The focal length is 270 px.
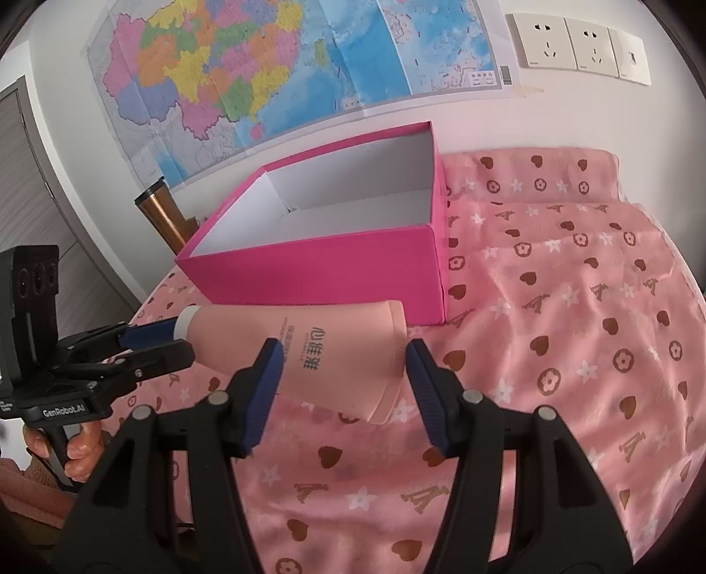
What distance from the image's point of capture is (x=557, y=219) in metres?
0.251

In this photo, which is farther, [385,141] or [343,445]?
[385,141]

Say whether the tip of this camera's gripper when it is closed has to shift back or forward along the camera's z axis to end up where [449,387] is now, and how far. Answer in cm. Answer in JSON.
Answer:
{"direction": "back", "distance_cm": 4.9}

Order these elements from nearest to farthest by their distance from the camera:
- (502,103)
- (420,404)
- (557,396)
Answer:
(420,404)
(557,396)
(502,103)

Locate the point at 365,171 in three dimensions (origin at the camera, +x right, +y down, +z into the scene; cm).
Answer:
(3.4, -15.9, 38.9)

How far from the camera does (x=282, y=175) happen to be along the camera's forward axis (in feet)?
1.423

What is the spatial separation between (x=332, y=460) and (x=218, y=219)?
33.0 cm

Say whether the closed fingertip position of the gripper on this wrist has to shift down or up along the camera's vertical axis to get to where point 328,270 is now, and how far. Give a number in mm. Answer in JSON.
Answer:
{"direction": "up", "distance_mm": 41}

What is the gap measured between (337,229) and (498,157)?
0.258m

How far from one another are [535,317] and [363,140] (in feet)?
1.023

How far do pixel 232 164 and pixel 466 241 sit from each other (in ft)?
1.514

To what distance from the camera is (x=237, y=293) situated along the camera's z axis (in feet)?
0.939

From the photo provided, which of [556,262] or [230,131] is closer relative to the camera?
[556,262]

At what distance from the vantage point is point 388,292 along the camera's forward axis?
21.1 centimetres

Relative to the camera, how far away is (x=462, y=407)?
0.070 m

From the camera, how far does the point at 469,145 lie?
1.100 ft

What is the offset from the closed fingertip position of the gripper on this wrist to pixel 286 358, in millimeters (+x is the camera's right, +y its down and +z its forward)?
(-30, 5, 3)

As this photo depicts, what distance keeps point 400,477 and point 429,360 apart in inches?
4.10

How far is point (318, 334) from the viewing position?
0.437 feet

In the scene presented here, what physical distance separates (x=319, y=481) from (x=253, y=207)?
391 mm

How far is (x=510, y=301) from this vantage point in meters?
0.203

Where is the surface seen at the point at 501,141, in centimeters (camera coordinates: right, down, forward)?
(23.2, -19.6, 30.9)

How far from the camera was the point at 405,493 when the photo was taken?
0.122 m

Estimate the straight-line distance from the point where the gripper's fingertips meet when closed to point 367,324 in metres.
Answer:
0.017

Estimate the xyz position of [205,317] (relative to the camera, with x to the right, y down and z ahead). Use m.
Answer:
(-0.093, 0.028, 0.167)

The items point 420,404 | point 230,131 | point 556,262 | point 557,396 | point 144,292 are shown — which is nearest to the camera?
point 420,404

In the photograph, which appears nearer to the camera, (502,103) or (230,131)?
(502,103)
